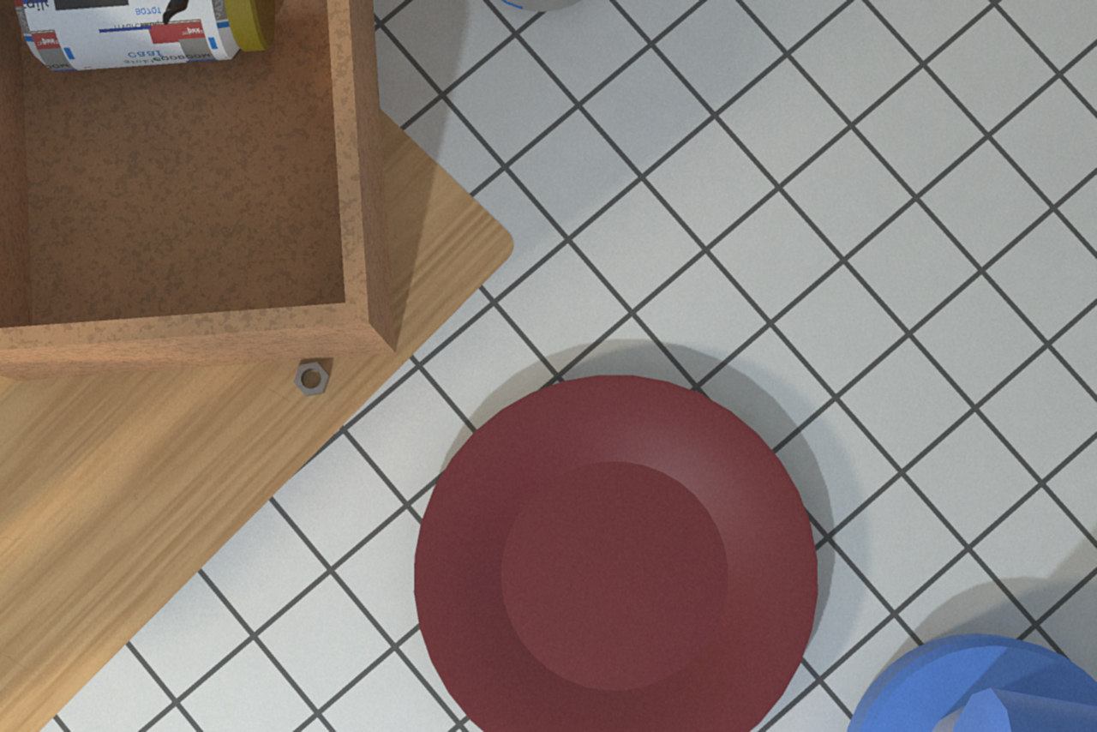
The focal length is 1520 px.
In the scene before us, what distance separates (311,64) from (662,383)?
25.5 cm

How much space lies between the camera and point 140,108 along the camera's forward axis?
817 mm

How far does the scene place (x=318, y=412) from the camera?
803mm

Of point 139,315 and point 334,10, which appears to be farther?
point 139,315

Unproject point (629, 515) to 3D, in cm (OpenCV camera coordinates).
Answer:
(4.2, 7.8, 79.4)

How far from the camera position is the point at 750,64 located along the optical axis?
0.823 metres

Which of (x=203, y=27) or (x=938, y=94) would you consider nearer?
(x=203, y=27)

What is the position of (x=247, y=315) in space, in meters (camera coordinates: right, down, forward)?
(-0.136, -0.023, 0.688)

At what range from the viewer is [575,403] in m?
0.789

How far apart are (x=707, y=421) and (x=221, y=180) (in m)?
0.288

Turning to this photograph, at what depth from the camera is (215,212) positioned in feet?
2.663

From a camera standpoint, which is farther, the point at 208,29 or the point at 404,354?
the point at 404,354

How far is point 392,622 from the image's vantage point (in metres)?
0.792

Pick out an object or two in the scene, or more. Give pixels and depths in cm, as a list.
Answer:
- nut (302, 374): 79.7 cm

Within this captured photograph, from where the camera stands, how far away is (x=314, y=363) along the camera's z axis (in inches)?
31.40

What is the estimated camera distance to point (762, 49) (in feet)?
2.704

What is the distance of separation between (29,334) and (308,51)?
230 mm

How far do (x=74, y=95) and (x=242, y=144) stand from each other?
95 millimetres
